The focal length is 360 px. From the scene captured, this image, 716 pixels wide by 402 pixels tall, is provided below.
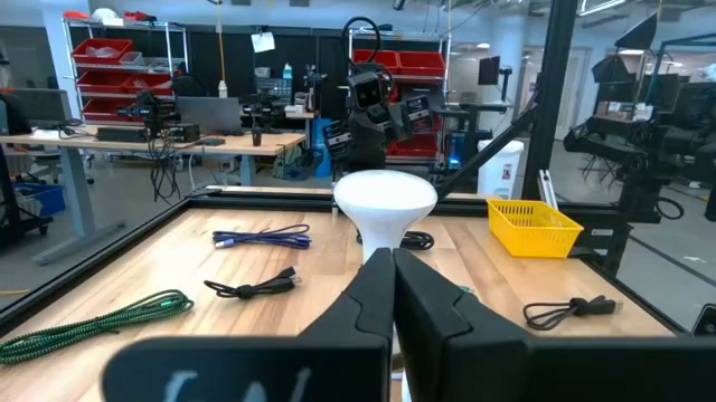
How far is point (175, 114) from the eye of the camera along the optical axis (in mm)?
2237

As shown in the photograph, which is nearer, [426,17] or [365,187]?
[365,187]

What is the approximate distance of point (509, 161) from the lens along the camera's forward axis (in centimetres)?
337.6

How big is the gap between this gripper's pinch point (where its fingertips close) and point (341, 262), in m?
0.45

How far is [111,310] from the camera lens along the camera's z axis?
413mm

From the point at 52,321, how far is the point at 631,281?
2.78 m

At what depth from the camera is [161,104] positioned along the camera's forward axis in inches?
84.53

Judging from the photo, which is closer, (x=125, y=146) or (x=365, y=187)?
(x=365, y=187)

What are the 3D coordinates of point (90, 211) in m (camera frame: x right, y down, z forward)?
(-1.968, 0.054, 2.603)

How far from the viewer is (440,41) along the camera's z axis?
455.9 centimetres

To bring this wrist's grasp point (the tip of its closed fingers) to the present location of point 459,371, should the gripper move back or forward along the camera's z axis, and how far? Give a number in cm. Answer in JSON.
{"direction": "back", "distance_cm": 5.5}

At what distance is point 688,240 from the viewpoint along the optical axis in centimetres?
292.3

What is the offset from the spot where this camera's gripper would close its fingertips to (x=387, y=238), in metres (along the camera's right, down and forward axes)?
(0.014, 0.012, 0.218)

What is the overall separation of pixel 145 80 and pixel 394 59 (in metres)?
2.91

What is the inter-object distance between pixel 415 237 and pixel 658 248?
3.06 m

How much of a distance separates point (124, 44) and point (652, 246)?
5.53 m

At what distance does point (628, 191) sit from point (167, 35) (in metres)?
4.98

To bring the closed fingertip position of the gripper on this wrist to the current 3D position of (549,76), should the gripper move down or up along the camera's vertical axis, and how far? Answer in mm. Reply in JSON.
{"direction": "up", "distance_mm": 265}

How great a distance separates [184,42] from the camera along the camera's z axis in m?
4.38

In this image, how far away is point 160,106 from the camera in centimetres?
213.3

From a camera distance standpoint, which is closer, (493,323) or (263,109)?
(493,323)

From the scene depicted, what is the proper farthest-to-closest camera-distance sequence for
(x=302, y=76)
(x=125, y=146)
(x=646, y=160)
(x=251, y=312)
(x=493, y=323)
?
(x=302, y=76), (x=125, y=146), (x=646, y=160), (x=251, y=312), (x=493, y=323)

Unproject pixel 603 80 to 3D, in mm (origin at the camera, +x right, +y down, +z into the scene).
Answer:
(3047, -1552, 4504)

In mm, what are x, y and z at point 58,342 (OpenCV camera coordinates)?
(-299, 137, 354)

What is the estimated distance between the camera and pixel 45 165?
3.13 metres

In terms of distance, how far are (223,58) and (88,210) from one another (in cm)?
268.4

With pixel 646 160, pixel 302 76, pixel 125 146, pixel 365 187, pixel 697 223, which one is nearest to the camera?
pixel 365 187
